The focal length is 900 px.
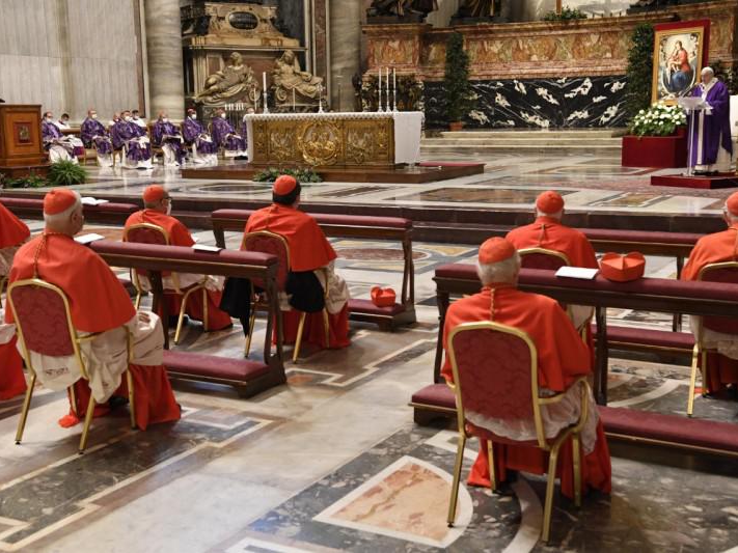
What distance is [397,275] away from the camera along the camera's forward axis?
348 inches

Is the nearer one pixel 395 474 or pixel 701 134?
pixel 395 474

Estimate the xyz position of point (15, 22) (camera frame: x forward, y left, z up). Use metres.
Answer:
(21.33, 8.41, 6.04)

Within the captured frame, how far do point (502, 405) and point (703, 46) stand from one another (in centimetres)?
1603

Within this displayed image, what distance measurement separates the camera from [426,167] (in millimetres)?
16227

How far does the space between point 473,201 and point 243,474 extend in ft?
27.6

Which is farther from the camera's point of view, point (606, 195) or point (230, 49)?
point (230, 49)

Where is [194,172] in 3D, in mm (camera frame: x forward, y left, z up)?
(17553, 3405, 2027)

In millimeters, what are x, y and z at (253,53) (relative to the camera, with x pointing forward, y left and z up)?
(25273, 3238, 6271)

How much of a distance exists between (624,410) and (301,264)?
2437mm

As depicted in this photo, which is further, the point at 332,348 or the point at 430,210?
the point at 430,210

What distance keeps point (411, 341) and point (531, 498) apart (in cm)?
272

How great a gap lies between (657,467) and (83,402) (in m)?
2.93

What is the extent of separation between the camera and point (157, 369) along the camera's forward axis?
4785mm

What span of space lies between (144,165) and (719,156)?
12.6 metres

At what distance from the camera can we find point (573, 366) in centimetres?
341

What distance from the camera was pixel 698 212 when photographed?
10310mm

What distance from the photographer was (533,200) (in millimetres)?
12087

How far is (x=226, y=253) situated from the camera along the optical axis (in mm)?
5400

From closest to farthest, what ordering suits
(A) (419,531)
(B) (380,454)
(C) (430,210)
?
(A) (419,531), (B) (380,454), (C) (430,210)

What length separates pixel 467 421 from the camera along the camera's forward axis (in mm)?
3599

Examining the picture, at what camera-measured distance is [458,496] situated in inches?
149

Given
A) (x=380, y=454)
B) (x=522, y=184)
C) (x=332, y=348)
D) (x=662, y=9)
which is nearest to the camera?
(x=380, y=454)
